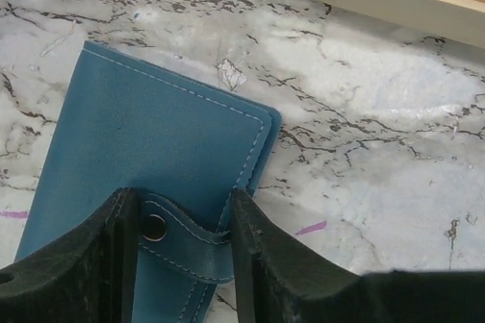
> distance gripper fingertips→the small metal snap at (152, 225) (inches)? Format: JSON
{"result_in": 0.6}
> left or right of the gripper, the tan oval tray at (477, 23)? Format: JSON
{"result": "right"}
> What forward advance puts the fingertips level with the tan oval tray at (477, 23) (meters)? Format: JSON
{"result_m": 0.015}
